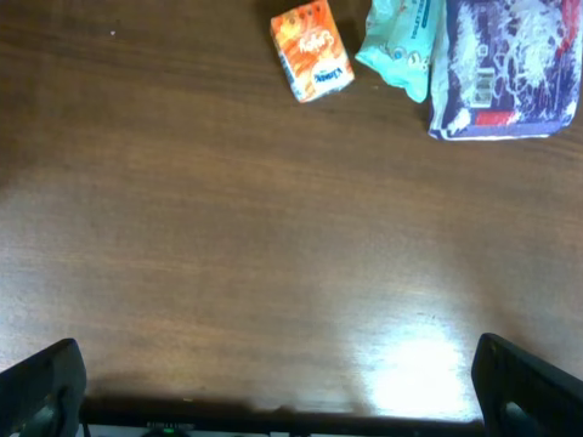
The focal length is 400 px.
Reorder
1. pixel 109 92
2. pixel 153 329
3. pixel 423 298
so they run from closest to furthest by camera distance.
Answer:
pixel 109 92 → pixel 153 329 → pixel 423 298

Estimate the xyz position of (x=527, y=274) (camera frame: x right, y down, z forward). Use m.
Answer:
(0.263, 0.063, 0.444)

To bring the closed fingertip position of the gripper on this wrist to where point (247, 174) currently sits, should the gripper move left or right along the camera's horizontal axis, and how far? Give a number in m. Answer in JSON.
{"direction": "left", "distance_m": 0.039}

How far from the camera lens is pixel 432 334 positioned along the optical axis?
0.432 m

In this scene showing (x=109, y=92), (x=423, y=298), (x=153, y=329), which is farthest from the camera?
(x=423, y=298)

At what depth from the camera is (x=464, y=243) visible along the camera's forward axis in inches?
16.74

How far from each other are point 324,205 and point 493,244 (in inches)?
7.67

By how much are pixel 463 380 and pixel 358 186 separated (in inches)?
9.99

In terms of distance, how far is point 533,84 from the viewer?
348 millimetres

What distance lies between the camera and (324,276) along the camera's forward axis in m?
0.402

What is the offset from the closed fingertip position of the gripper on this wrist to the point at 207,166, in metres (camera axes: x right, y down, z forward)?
(-0.076, -0.082, 0.273)

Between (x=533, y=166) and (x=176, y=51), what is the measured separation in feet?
1.261

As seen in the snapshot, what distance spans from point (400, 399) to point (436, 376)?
0.157ft

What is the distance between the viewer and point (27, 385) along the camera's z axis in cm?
7.4

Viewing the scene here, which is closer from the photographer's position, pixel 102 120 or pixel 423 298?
pixel 102 120

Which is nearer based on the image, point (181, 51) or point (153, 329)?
point (181, 51)

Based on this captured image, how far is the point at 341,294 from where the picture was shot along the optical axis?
0.407m

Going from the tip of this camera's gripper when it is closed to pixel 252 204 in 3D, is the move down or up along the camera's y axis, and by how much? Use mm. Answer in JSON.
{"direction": "up", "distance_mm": 47}

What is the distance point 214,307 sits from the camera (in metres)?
0.385

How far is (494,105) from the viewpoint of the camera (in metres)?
0.351

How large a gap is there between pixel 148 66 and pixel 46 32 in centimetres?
8.8

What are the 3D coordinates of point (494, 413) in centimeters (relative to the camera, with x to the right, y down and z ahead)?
(4.4, 4.2, 8.6)

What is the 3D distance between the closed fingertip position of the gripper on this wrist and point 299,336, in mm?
322

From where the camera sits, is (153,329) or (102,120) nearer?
(102,120)

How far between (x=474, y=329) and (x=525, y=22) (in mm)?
308

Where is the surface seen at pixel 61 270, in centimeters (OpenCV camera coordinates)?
(-21.2, 4.7, 35.5)

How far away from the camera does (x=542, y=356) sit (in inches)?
18.11
